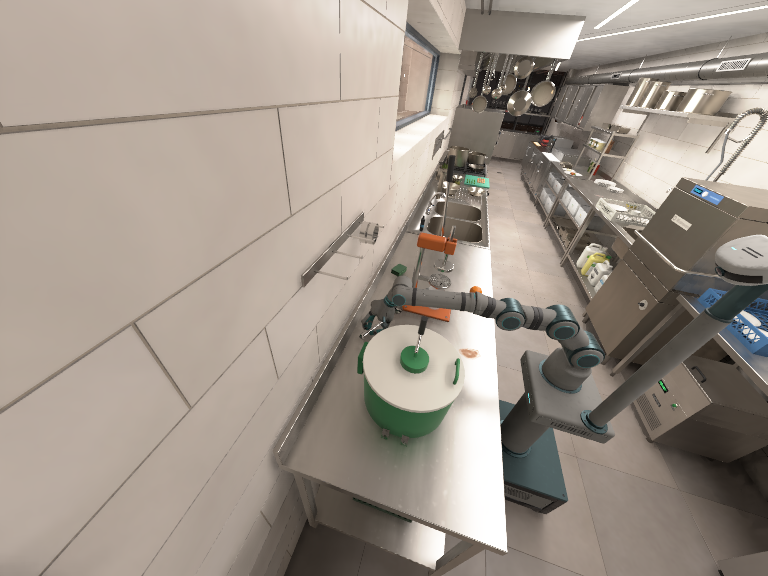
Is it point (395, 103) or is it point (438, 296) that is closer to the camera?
point (438, 296)

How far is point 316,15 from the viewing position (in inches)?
20.46

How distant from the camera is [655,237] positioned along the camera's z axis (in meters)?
2.139

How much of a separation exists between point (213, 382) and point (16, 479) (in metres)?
0.235

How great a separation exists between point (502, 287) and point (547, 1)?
2.597 meters

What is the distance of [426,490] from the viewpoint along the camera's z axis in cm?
82.9

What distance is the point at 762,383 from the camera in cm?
130.6

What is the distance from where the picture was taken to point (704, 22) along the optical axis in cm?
234.0

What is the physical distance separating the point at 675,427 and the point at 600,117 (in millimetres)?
5218

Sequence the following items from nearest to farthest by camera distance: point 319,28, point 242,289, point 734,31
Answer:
point 242,289, point 319,28, point 734,31

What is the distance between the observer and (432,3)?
1.362 m

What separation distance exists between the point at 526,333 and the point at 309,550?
93.83 inches

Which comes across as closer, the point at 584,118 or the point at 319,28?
the point at 319,28

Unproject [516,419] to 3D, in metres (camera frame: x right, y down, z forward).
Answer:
(0.678, 0.673, 1.382)

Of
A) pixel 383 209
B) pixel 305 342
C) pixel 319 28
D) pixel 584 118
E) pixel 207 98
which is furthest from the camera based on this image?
pixel 584 118

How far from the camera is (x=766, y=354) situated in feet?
4.679

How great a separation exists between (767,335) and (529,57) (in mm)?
3085

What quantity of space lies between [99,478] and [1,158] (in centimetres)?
36.4

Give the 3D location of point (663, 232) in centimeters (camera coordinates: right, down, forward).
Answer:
(214.6, -42.6, 207.3)

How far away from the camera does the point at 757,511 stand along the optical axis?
1637mm

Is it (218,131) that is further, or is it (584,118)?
(584,118)

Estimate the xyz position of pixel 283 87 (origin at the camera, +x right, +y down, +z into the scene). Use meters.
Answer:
(-0.179, -0.357, 0.480)

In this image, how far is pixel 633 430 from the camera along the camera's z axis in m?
1.974
